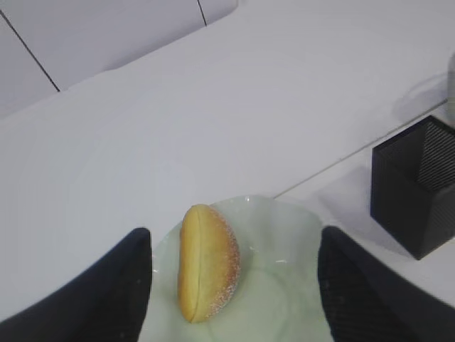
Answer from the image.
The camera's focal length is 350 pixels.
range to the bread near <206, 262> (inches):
13.6
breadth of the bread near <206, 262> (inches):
2.4
